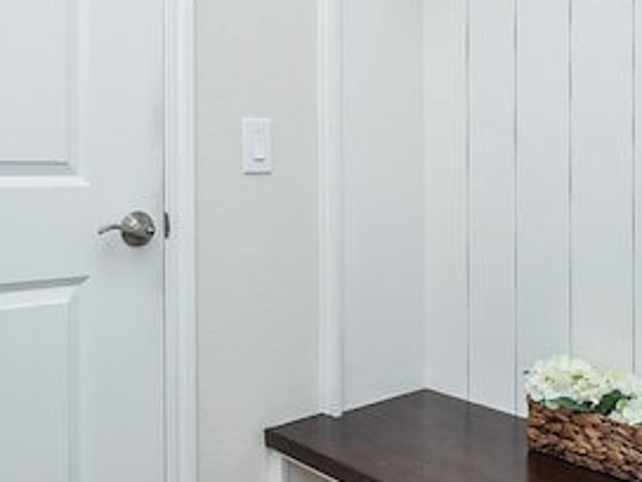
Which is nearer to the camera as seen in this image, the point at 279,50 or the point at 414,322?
the point at 279,50

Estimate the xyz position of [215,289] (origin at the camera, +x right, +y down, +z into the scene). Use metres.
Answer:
(-0.22, 0.10, 1.53)

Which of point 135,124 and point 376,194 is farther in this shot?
point 376,194

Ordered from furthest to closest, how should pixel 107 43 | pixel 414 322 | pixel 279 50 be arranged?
pixel 414 322, pixel 279 50, pixel 107 43

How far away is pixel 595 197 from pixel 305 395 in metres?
0.77

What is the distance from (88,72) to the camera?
132cm

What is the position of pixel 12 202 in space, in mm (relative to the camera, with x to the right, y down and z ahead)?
(-526, -69, 1255)

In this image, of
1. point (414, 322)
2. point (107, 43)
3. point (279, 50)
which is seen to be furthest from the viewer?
point (414, 322)

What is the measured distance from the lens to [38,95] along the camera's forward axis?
1269 millimetres

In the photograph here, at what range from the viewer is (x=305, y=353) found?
1.71 metres

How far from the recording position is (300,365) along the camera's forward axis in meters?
1.70

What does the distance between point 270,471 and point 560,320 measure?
2.35 ft

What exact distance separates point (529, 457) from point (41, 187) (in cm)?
106

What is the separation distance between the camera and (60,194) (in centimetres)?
130

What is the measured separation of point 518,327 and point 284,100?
0.74m

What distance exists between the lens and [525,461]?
1465mm

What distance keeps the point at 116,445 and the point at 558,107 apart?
1.13 m

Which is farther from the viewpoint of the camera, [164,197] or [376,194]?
[376,194]

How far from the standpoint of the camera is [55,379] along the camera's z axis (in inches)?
52.3

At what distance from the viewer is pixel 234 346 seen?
5.14 feet

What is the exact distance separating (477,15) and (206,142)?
2.40ft

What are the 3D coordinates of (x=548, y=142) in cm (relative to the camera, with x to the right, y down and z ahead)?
(50, -22, 160)

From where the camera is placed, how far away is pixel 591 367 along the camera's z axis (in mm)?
1510
